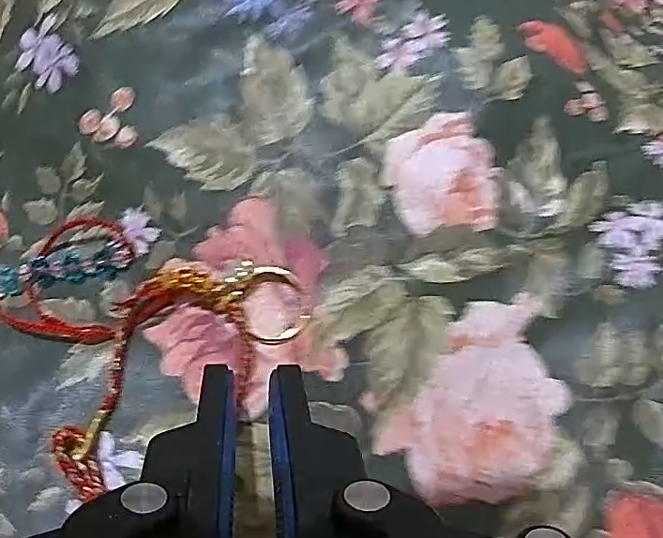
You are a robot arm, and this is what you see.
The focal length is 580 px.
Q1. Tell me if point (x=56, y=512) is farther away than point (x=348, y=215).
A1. No

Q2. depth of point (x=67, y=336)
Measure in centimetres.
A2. 14.8

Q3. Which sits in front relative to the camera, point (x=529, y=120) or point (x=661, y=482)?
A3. point (x=661, y=482)

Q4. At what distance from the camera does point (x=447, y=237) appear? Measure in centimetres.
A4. 15.5

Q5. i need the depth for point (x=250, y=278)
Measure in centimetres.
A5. 15.7

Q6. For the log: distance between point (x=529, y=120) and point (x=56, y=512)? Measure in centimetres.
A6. 17.1

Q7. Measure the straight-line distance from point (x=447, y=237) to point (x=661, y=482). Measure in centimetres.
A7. 8.5

